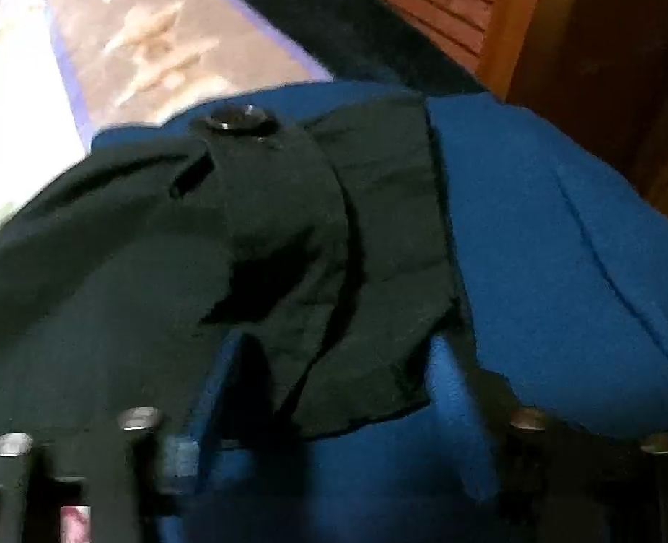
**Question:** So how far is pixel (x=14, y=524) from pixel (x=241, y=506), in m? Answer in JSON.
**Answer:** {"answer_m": 0.069}

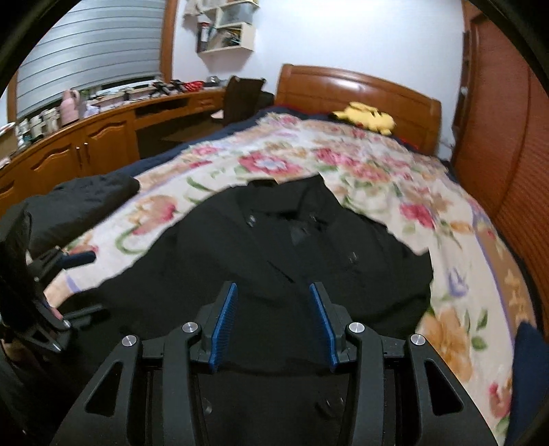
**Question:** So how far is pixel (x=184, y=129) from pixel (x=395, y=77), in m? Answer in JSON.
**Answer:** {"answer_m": 1.735}

